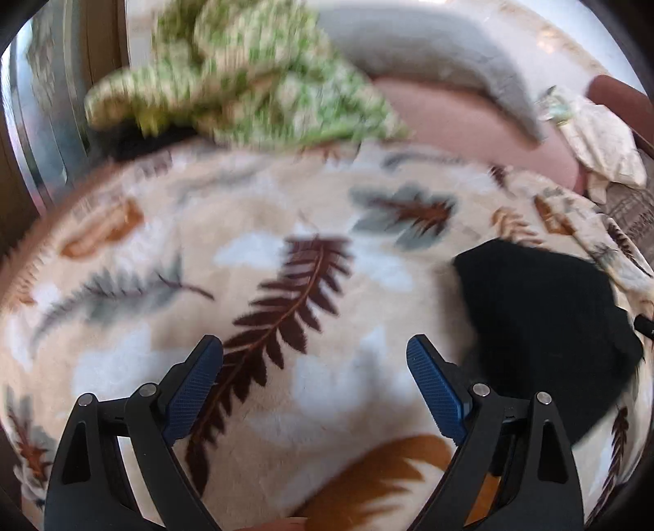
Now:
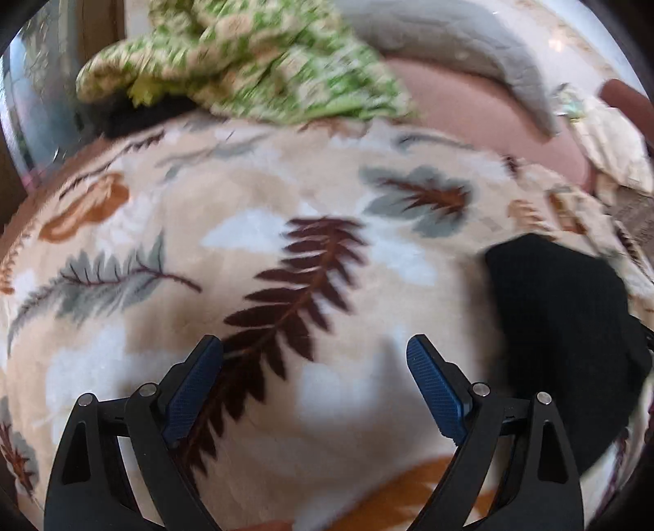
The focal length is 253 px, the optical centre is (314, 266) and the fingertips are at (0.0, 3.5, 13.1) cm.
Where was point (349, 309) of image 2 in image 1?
[336, 312]
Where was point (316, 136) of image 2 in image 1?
[310, 164]
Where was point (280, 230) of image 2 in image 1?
[278, 248]
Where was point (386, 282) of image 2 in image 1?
[369, 289]
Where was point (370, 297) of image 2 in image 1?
[354, 302]
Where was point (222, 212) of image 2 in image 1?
[229, 235]
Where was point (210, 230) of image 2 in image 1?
[219, 250]
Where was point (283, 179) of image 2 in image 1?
[280, 205]
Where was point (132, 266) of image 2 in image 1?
[153, 280]
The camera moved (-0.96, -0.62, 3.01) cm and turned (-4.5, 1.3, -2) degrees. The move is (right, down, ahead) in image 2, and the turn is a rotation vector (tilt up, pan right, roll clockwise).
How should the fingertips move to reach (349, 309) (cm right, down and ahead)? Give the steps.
In image 1: (336, 312)
Lens distortion: small
With the camera's turn undone = (336, 312) rotated by (4.5, -1.3, 2) degrees = (329, 292)
Shift in x = 329 - 349 = -20 px
Pixels from centre = 329 - 314 = 15 px
Depth = (focal length * move right - pixels from centre * move ahead) / shift = (253 * (-0.96) - 15 * 3.01) / (-20) = (-242.88 - 45.15) / (-20) = -288.03 / (-20) = 14.4 cm
Right of the camera = (x - centre x) * depth / focal length = (349 - 314) * 14.4 / 253 = 2.0 cm
Down from the camera = (y - centre y) * depth / focal length = (309 - 266) * 14.4 / 253 = 2.4 cm
From the fingertips = (right, down, depth) - fingertips = (2.0, 2.4, 14.4) - (0.0, 3.5, 13.1) = (2.0, -1.1, 1.3) cm
Between the fingers? no
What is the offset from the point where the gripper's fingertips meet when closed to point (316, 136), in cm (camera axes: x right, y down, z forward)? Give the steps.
In image 1: (310, 164)
Lens distortion: small
With the camera's turn undone = (310, 164) rotated by (4.5, -1.3, 2) degrees = (308, 140)
Shift in x = 308 - 316 = -8 px, too small to triangulate
Estimated depth: about 28.2 cm
Right of the camera: about 0.4 cm
Down from the camera: about -16.1 cm
From the fingertips = (right, down, depth) - fingertips = (0.4, -16.1, 28.2) - (0.0, 3.5, 13.1) = (0.4, -19.6, 15.1) cm
Between the fingers? no
